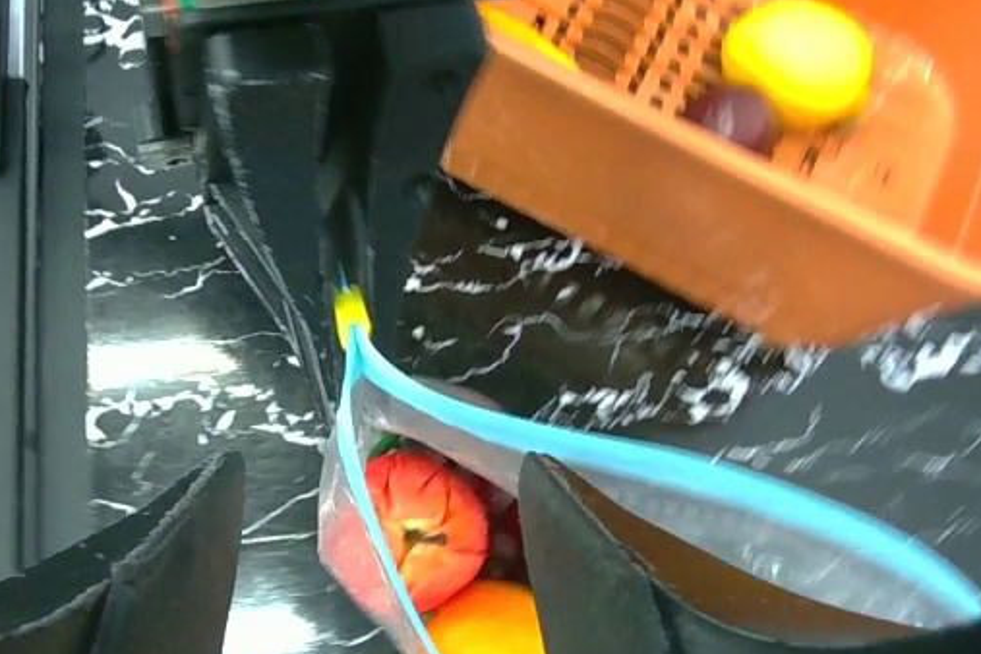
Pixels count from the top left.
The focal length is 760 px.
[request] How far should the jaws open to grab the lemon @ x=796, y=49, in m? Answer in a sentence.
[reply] The real width of the lemon @ x=796, y=49 is roughly 0.062 m.
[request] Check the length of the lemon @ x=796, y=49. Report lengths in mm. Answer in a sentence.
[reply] End to end, the lemon @ x=796, y=49 spans about 88 mm.
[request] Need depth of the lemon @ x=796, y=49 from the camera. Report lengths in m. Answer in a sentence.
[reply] The lemon @ x=796, y=49 has a depth from the camera of 0.434 m.
